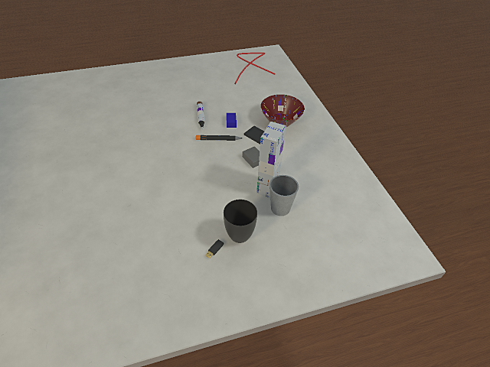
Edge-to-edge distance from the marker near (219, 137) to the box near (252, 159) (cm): 5.8 centimetres
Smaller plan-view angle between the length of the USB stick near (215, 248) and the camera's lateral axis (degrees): 54 degrees
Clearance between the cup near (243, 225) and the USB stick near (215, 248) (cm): 1.8 centimetres
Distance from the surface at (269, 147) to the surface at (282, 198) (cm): 11.7 centimetres
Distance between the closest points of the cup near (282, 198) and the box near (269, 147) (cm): 0.6 centimetres
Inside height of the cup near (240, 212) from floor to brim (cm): 7.7 centimetres
